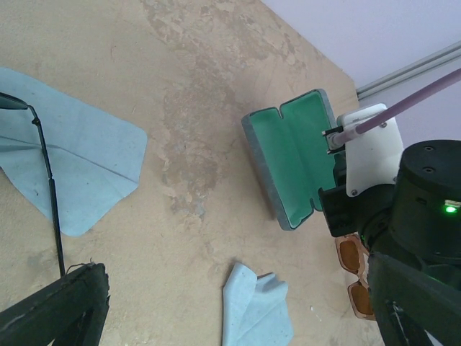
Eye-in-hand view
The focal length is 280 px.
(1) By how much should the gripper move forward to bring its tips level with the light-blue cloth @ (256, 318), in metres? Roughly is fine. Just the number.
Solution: 0.15
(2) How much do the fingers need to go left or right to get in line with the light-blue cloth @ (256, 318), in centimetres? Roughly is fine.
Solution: 3 to the right
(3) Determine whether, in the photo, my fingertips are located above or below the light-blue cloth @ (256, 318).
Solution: above
